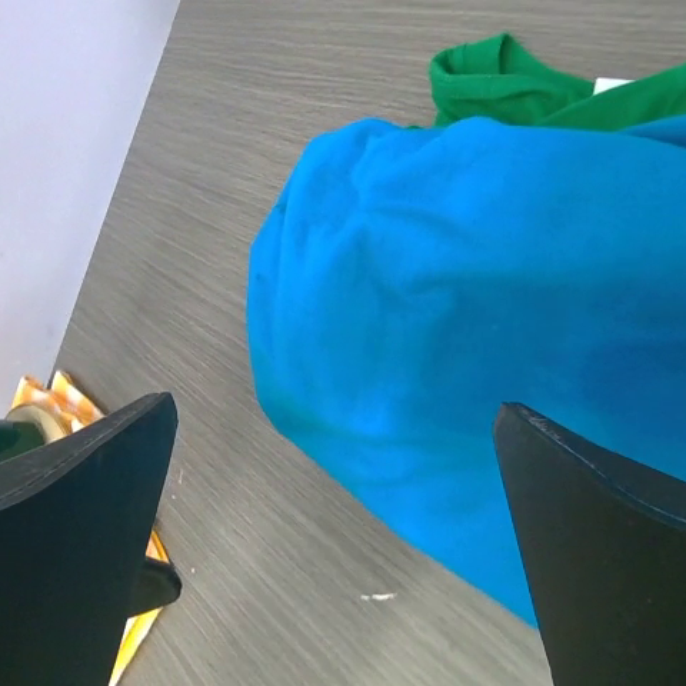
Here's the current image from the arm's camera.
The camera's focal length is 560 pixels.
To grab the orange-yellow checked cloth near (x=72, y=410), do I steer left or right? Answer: left
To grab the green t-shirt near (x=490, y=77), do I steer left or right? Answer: right
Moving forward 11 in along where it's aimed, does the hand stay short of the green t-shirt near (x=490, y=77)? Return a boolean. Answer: false
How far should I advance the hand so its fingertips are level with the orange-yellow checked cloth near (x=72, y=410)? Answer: 0.188 m
